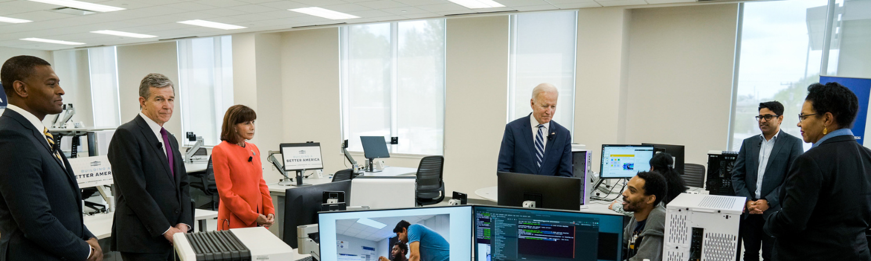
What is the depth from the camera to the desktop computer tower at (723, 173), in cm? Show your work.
Edge pixels: (722, 151), (722, 195)
Physical span parallel to the image plane ≈ 36.0 cm
Span in the image = 195 − 151 = 44 px
Focal length ≈ 480 px
Depth = focal length × physical span / span in the image = 480 × 36.0 / 44 = 392.7 cm
